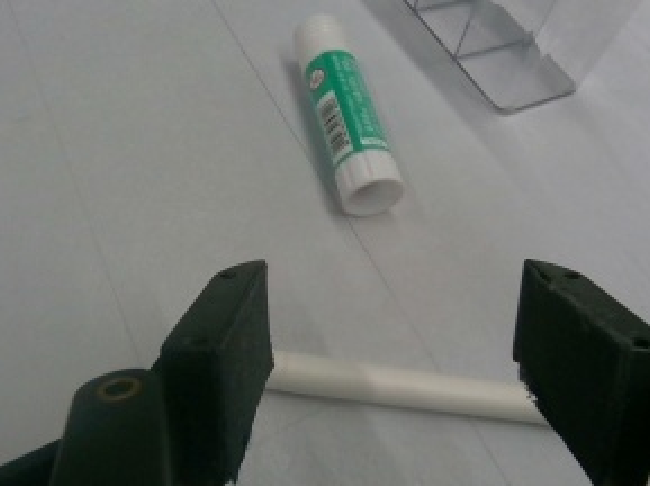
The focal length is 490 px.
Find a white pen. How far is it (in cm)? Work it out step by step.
Location: (403, 390)
Opposite edges: (406, 408), (411, 370)
Size in pixels = √((411 − 406)² + (408 − 370)²) = 38 px
Real size ≈ 1.3 cm
Depth = focal length × real size ÷ size in pixels = 490 × 1.3 ÷ 38 = 16.8 cm
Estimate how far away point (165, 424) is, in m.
0.060
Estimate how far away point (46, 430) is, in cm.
14.9
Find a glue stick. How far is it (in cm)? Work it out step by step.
Location: (349, 111)
Opposite edges: (317, 123), (373, 106)
Size in pixels = √((373 − 317)² + (123 − 106)²) = 59 px
Real size ≈ 2.4 cm
Depth = focal length × real size ÷ size in pixels = 490 × 2.4 ÷ 59 = 19.9 cm
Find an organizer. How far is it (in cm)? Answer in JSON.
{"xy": [486, 52], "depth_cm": 25.0}
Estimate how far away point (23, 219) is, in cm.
18.0
